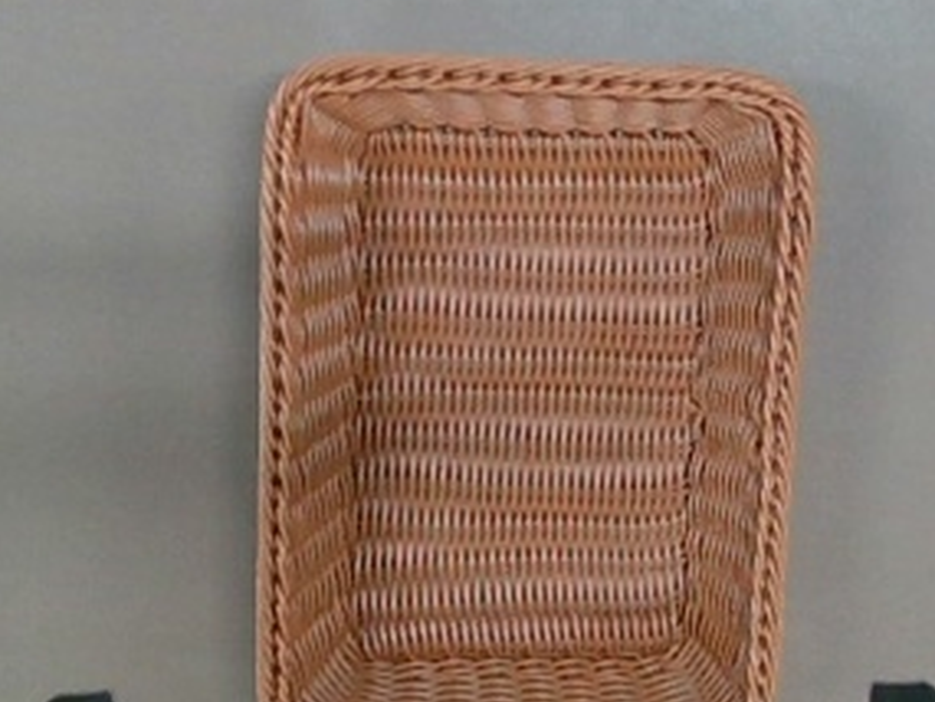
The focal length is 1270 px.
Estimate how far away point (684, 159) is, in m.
0.619
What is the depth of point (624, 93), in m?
0.571
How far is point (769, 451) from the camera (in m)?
0.588
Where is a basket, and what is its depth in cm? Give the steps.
Position in the image: (533, 414)
Edge pixels: (263, 415), (791, 429)
Apparent size = sqrt((791 - 263)^2 + (429 - 415)^2) = 528 px
Actual size ≈ 24.2 cm
Depth = focal length * actual size / apparent size = 1270 * 24.2 / 528 = 58.2 cm
